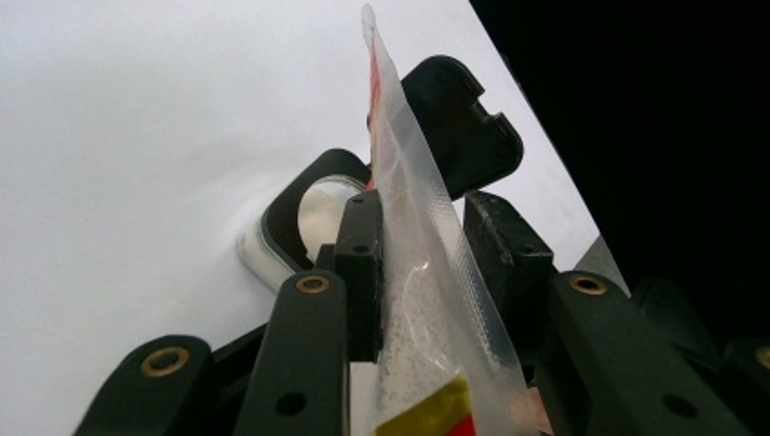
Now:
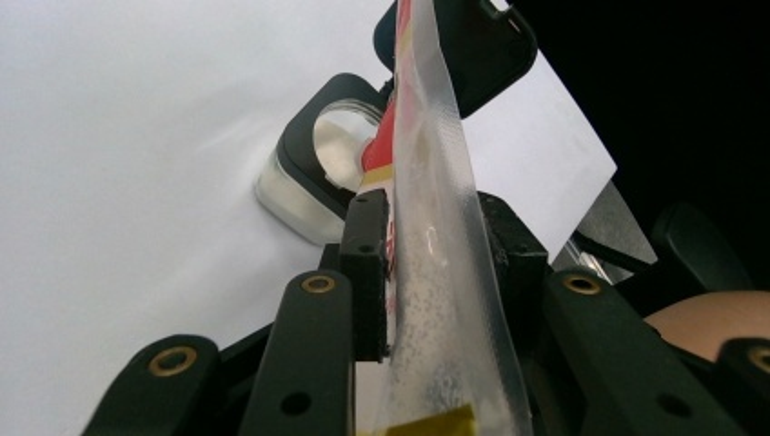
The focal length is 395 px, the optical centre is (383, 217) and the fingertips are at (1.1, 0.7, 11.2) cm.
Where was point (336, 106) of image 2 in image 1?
[327, 179]
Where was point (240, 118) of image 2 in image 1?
[231, 173]
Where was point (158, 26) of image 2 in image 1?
[160, 76]
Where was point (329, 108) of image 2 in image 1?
[319, 181]
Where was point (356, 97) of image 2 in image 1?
[347, 173]
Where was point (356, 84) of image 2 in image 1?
[348, 160]
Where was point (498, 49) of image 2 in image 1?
[485, 148]
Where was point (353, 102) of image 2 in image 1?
[343, 177]
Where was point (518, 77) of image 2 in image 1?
[503, 174]
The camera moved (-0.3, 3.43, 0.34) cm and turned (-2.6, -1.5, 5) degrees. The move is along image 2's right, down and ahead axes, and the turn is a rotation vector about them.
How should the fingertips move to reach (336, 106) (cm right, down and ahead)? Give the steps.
In image 1: (327, 179)
Lens distortion: small
Corrected for the turn = (327, 179) rotated by (2.6, 1.5, -5) degrees = (333, 166)
Parallax in y = 166 − 106 = 60 px
Pixels from centre = 166 − 217 = -51 px
Depth = (focal length × move down − pixels from centre × move ahead) ÷ parallax = (395 × 3.43 − (-51) × 0.34) ÷ 60 = (1354.85 − (-17.34)) ÷ 60 = 1372.19 ÷ 60 = 22.9 cm
Right of the camera = (x − centre x) × depth ÷ focal length = (336 − 383) × 22.9 ÷ 395 = -2.7 cm
Down from the camera = (y − centre y) × depth ÷ focal length = (106 − 217) × 22.9 ÷ 395 = -6.4 cm
Offset = (right, down, depth) − fingertips = (-2.7, -6.4, 22.9) − (1.1, 0.7, 11.2) = (-3.8, -7.1, 11.7) cm
Would the fingertips close on that exact spot? no
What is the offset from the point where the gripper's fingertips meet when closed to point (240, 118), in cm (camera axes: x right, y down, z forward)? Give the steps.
In image 1: (231, 173)
Lens distortion: small
Corrected for the turn = (231, 173) rotated by (2.6, 1.5, -5) degrees = (238, 168)
Parallax in y = 168 − 118 = 50 px
Pixels from centre = 168 − 217 = -49 px
Depth = (focal length × move down − pixels from centre × move ahead) ÷ parallax = (395 × 3.43 − (-49) × 0.34) ÷ 50 = (1354.85 − (-16.66)) ÷ 50 = 1371.51 ÷ 50 = 27.4 cm
Right of the camera = (x − centre x) × depth ÷ focal length = (240 − 383) × 27.4 ÷ 395 = -9.9 cm
Down from the camera = (y − centre y) × depth ÷ focal length = (118 − 217) × 27.4 ÷ 395 = -6.9 cm
Offset = (right, down, depth) − fingertips = (-9.9, -6.9, 27.4) − (1.1, 0.7, 11.2) = (-11.0, -7.6, 16.2) cm
Would the fingertips close on that exact spot? no
